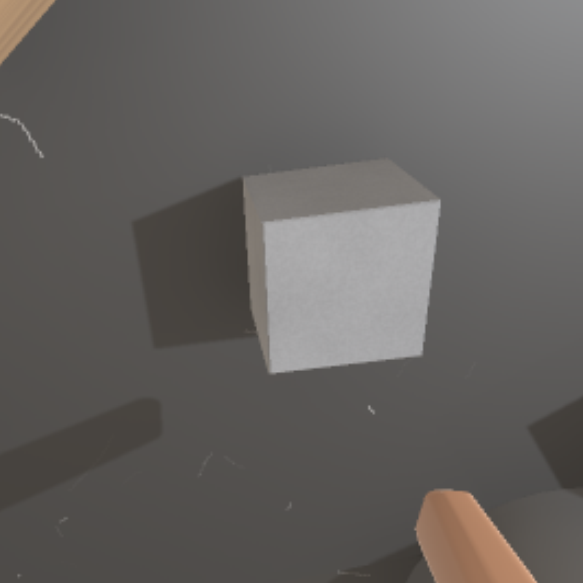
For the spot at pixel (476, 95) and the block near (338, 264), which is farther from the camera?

the spot at pixel (476, 95)

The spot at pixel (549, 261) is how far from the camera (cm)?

16.3 centimetres

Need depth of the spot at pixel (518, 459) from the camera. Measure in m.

0.190 metres

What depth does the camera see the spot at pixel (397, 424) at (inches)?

7.0 inches

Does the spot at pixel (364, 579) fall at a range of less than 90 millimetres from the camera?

nope

